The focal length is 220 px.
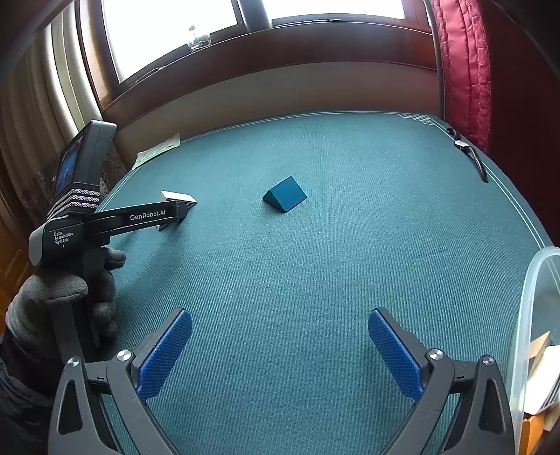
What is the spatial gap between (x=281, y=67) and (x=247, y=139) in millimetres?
238

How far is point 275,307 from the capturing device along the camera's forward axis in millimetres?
142

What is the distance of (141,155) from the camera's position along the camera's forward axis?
0.477 metres

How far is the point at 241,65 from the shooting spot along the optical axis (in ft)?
1.253

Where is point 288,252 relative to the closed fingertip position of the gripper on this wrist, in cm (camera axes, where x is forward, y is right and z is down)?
(4.2, 0.5, -3.1)

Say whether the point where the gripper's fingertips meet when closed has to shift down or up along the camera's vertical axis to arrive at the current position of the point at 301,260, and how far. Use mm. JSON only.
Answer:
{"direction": "up", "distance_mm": 26}

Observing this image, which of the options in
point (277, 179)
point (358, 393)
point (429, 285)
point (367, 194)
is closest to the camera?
point (358, 393)

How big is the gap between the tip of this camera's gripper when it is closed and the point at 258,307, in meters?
0.024

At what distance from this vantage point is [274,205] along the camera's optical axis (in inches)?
8.24

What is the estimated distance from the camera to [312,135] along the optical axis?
317 mm

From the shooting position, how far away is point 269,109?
462mm

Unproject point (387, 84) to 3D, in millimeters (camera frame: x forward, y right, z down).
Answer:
(364, 255, -392)

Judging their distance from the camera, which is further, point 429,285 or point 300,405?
point 429,285

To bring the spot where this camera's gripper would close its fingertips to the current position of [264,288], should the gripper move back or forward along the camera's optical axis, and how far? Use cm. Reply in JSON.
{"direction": "forward", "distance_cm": 2.4}

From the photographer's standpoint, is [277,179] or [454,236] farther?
[277,179]

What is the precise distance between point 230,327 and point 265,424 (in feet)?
0.228

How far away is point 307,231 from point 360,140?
0.204m

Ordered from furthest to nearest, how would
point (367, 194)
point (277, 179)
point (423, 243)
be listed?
1. point (277, 179)
2. point (367, 194)
3. point (423, 243)

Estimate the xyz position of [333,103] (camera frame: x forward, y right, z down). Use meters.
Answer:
(0.429, 0.125, -0.348)

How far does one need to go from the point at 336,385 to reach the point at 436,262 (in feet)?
0.379

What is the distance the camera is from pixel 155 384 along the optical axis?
6.3cm

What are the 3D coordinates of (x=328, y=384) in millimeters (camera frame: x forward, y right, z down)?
(103, 27, 78)

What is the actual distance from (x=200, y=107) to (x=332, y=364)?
2.042 feet

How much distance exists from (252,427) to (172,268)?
152 mm

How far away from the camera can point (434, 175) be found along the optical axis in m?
0.203

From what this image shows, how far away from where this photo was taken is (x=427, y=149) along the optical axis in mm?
243

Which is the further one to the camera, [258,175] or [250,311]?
[258,175]
